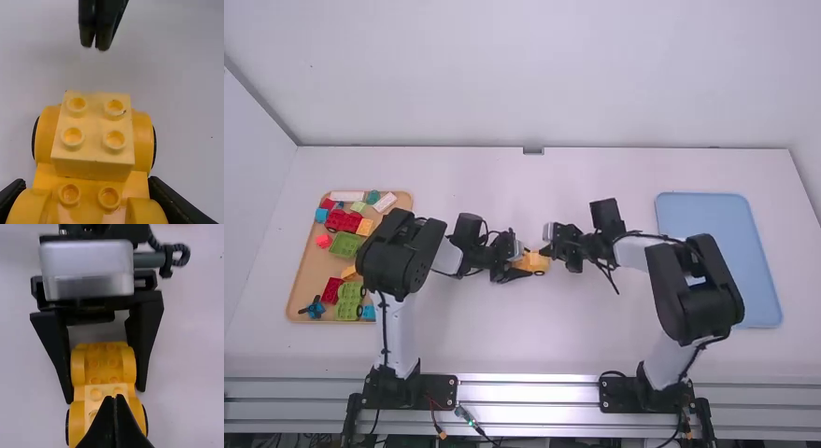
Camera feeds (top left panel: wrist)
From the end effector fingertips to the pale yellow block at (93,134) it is 3.5 centimetres.
